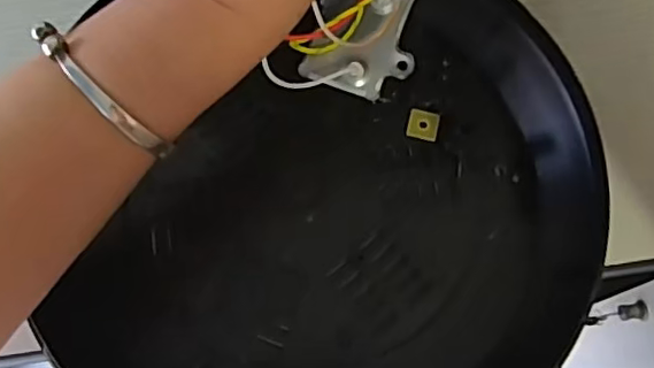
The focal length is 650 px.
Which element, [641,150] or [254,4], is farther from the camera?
[641,150]

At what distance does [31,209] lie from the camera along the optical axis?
19.8 cm

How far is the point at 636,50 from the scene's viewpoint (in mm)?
361

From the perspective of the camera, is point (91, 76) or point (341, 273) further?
point (341, 273)

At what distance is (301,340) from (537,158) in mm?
142

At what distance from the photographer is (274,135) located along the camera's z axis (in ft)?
1.071

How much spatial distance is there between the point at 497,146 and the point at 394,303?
9.8 centimetres

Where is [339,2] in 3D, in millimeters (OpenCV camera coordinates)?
(6, -92, 339)

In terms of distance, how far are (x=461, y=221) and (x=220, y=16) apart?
0.523 ft

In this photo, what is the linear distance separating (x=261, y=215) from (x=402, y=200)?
6.8 centimetres

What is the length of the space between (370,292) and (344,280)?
0.013 m

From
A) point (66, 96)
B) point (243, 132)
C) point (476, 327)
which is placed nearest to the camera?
point (66, 96)

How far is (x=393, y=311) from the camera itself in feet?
0.972

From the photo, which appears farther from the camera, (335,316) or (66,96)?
(335,316)

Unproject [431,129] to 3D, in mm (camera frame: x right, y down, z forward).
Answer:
(51, -27, 328)

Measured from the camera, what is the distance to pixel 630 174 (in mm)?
342

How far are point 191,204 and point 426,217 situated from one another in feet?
0.370

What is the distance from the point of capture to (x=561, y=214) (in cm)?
30.0

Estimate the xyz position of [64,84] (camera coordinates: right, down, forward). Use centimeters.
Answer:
(-8.3, -3.1, 20.1)

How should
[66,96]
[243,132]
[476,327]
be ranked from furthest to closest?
1. [243,132]
2. [476,327]
3. [66,96]

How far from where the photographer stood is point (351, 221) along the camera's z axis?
1.030 feet

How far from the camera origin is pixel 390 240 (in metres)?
0.311

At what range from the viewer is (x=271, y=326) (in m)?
0.290
